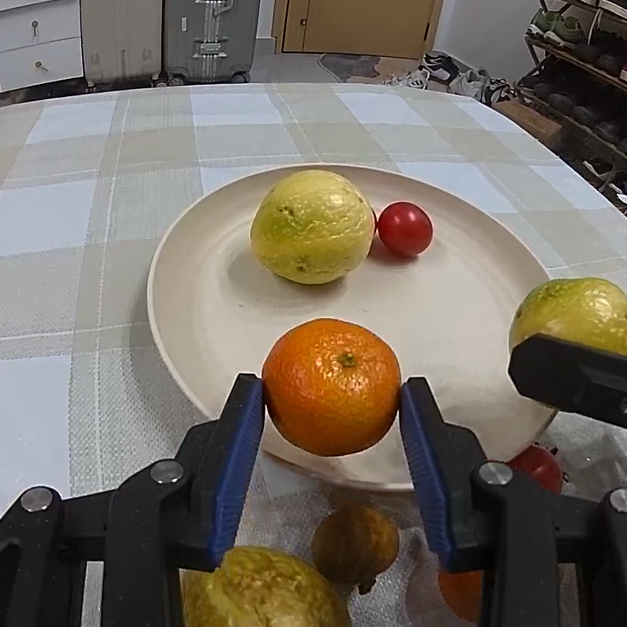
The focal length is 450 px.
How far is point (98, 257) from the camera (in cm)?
25.5
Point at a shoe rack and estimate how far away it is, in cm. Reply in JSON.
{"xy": [617, 36], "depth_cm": 152.4}
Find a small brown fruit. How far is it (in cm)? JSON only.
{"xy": [355, 544], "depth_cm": 13.4}
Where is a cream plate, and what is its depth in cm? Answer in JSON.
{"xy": [198, 282], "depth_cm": 24.0}
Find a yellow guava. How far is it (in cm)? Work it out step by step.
Location: (312, 225)
Edges: (261, 201), (367, 254)
Size in pixels = sqrt((367 - 261)^2 + (254 - 201)^2) = 119 px
Physical size: about 6.3 cm
Depth = focal length * physical size / size in pixels = 450 * 6.3 / 119 = 23.8 cm
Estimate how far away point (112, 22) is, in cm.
146.8
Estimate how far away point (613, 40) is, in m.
1.54
